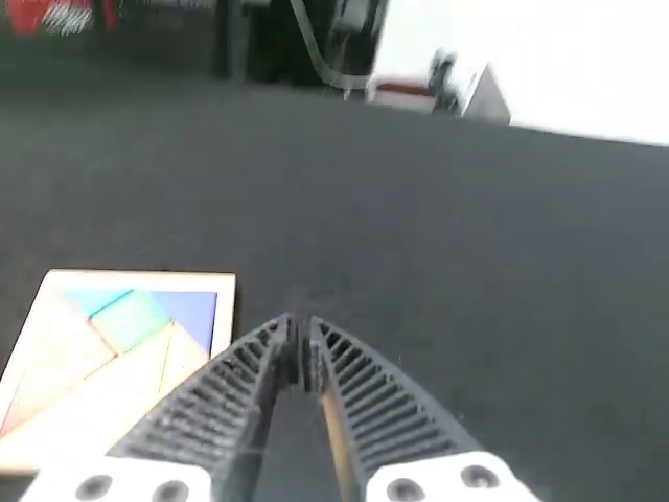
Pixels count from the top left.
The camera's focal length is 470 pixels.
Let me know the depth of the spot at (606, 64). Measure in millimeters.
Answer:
945 mm
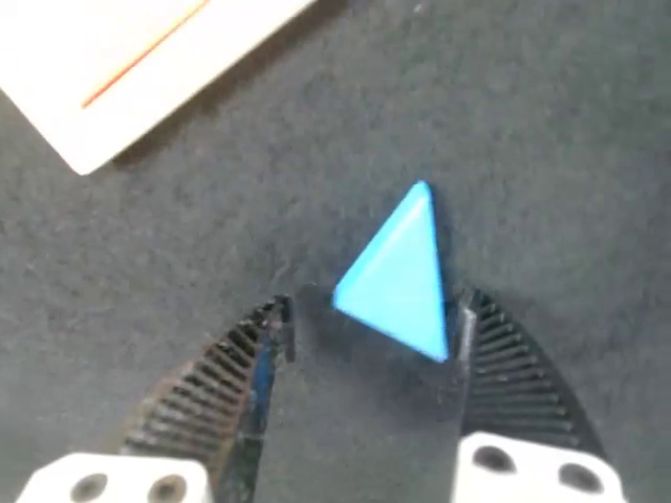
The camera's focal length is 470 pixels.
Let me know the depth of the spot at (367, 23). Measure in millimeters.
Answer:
96 mm
